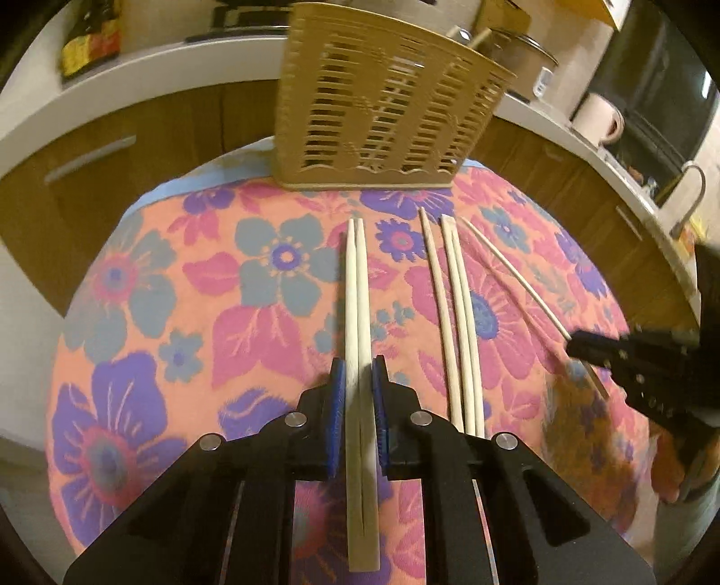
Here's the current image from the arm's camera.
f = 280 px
Looking through the camera, the point at x=460, y=339 is about 0.162 meters away.
Between the point at x=498, y=128 and the point at x=512, y=458, the object deeper in the scene is the point at x=498, y=128.
Between the point at x=338, y=347 and the point at x=332, y=395, the one closer to the camera is the point at x=332, y=395.
The camera sees the point at x=353, y=143 at a depth of 0.182 meters.
The depth of the point at x=148, y=291 is 0.127 meters.
